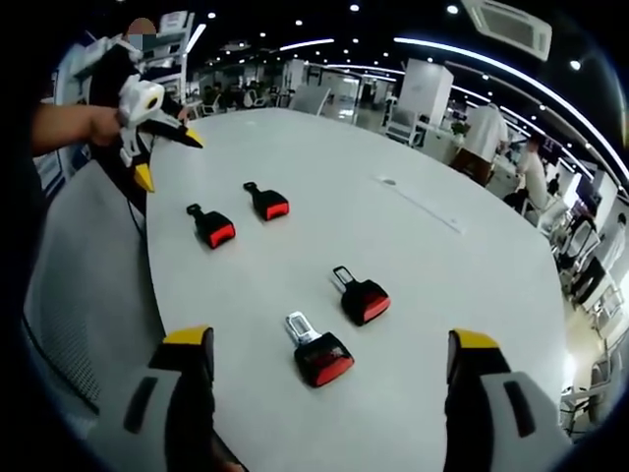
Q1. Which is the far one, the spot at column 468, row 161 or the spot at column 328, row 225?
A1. The spot at column 468, row 161.

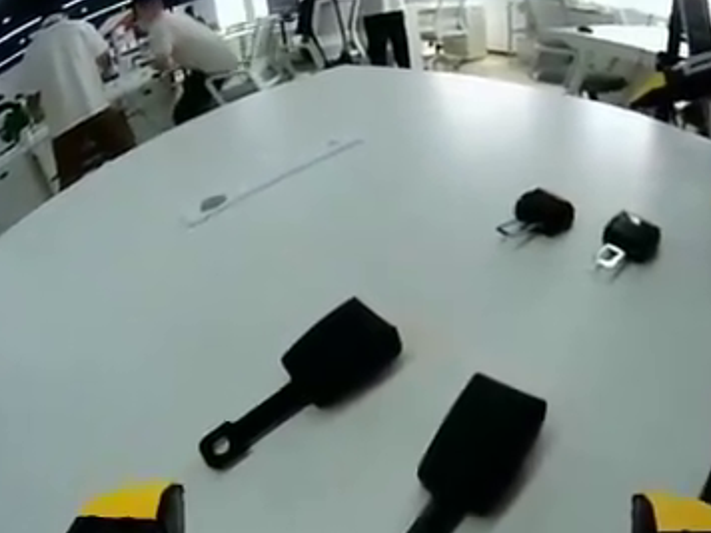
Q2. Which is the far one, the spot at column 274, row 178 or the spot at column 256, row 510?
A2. The spot at column 274, row 178.

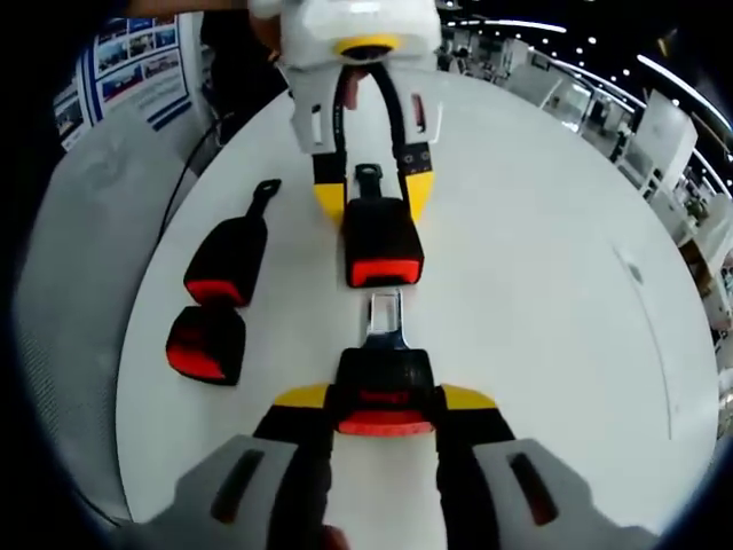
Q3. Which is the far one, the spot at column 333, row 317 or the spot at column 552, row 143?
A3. The spot at column 552, row 143.

